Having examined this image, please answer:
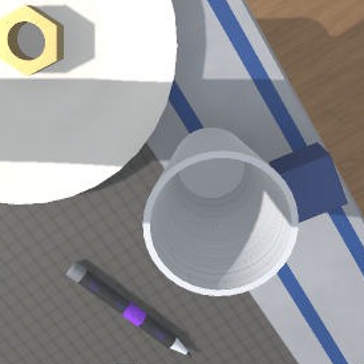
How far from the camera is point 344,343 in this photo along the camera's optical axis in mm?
356

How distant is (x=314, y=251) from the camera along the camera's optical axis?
0.336 meters

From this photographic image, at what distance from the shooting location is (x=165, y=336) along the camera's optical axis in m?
0.345

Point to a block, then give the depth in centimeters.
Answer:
(311,181), 28.9 centimeters

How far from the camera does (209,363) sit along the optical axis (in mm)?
361

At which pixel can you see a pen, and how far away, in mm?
[125,307], 338 mm

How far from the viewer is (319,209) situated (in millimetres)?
293

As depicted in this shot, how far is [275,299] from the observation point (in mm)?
346

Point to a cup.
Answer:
(219,217)

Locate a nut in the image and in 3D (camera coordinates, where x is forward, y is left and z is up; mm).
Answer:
(12,46), at (285, 93, 74)

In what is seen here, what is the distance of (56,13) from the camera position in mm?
291
